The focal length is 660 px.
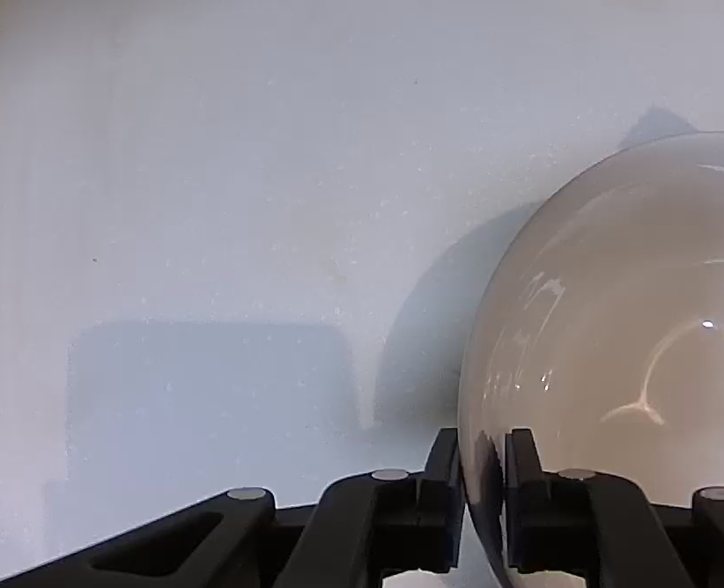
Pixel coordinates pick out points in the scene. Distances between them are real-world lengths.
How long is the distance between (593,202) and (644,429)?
0.07 meters

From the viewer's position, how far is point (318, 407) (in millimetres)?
206

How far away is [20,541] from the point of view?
0.20 metres

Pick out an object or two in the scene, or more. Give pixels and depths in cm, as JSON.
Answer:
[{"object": "white counter", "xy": [277, 142], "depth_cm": 24.9}]

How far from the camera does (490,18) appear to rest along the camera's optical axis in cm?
26.1

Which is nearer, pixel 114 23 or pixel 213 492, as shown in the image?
pixel 213 492

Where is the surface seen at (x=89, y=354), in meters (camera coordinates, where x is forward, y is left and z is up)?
(0.226, 0.101, -0.021)

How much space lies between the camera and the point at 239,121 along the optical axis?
0.840ft

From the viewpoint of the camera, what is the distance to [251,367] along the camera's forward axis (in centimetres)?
21.5

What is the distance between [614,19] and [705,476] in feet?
0.65

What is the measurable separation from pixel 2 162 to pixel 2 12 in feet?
0.40

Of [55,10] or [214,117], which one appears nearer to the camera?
[214,117]

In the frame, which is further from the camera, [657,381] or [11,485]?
[11,485]

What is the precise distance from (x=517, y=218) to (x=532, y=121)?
4.4 cm

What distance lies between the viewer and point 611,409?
6.36 inches

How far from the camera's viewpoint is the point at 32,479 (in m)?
0.21

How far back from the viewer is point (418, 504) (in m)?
0.10

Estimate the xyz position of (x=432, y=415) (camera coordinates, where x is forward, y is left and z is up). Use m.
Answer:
(0.200, -0.021, -0.038)
